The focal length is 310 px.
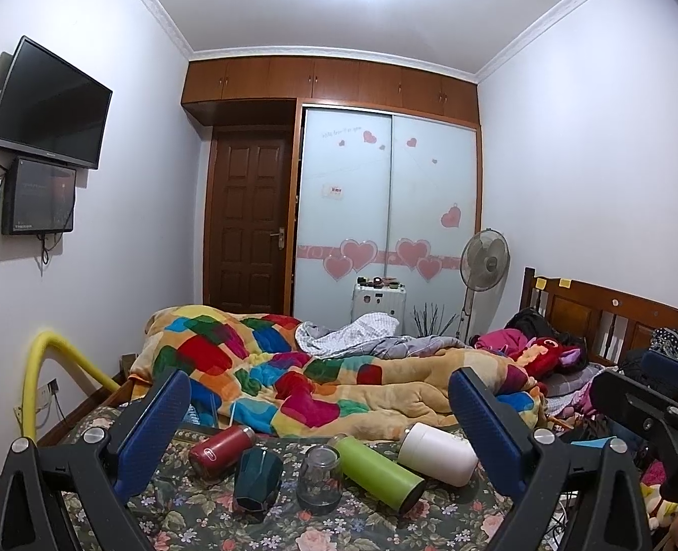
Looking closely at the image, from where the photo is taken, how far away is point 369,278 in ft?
7.891

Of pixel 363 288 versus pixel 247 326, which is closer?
pixel 247 326

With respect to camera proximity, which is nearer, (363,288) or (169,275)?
(363,288)

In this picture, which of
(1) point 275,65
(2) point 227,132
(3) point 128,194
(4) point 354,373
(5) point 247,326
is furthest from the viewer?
(2) point 227,132

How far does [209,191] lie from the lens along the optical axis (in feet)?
9.103

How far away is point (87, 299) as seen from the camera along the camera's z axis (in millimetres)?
1213

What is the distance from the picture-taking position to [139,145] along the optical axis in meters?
1.582

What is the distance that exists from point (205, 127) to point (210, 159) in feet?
1.186

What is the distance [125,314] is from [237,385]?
1318 mm

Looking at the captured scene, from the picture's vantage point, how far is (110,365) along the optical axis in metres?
1.400

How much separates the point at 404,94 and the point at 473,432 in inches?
104.76

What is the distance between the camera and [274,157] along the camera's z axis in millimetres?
2794

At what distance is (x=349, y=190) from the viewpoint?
2317mm

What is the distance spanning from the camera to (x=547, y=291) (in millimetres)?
1446

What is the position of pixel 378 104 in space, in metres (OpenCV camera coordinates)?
(0.337, -1.370, 2.198)

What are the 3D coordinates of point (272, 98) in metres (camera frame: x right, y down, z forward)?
(-0.507, -1.413, 2.129)

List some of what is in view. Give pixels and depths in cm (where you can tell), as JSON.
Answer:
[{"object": "clear glass", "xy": [319, 479]}, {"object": "white bottle", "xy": [437, 454], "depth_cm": 41.9}, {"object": "dark green faceted cup", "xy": [256, 479], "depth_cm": 36.1}, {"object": "crumpled patchwork quilt", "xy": [314, 376]}, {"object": "green bottle", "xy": [382, 471], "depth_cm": 39.6}, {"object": "red bottle", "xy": [221, 447], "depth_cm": 42.4}]

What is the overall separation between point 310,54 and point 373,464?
2.701 meters
